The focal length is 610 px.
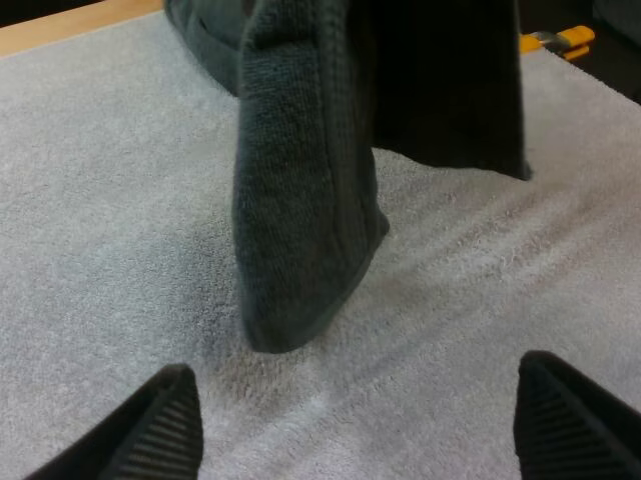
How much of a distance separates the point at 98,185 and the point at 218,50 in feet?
0.572

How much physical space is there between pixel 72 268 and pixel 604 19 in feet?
3.716

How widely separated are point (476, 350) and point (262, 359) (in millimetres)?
153

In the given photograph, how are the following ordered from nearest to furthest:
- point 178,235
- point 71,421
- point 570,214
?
point 71,421, point 178,235, point 570,214

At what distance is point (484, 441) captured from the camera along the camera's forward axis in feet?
1.305

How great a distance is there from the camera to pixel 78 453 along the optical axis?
0.247 ft

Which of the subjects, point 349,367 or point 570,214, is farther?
point 570,214

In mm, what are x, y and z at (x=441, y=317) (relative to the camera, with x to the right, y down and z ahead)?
(80, 50, 456)

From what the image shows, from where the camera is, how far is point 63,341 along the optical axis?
41.1 cm

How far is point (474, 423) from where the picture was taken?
1.328 feet

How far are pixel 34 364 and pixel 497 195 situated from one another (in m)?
0.392

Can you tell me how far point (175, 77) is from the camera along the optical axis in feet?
2.007

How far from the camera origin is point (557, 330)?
460 millimetres

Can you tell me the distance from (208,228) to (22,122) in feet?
0.686

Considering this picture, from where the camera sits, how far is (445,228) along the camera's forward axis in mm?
516

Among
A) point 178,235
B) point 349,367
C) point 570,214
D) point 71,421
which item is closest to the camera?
point 71,421

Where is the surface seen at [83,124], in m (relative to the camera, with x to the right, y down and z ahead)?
(-0.226, -0.114, 0.552)

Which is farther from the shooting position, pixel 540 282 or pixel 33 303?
pixel 540 282

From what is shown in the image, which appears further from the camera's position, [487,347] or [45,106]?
[45,106]

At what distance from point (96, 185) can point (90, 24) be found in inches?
10.13

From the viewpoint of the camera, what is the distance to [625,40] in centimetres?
116.0

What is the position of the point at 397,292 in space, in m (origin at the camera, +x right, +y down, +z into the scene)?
(0.048, 0.032, 0.467)

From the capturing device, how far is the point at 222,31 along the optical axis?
1.877 ft
